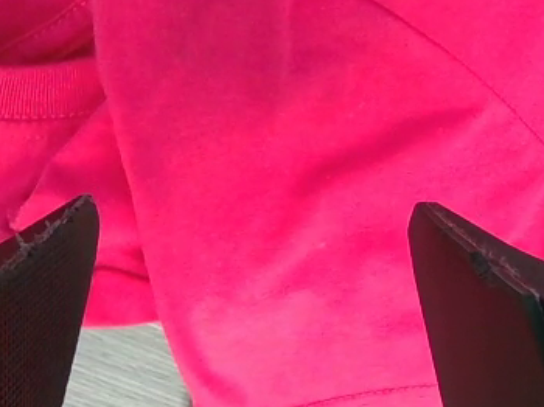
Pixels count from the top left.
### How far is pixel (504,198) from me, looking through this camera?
20.7 cm from the camera.

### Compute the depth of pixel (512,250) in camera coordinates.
Looks like 11.2 cm.

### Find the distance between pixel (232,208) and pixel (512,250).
Estimated: 9.7 cm.

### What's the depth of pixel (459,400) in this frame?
Roughly 12.3 cm.

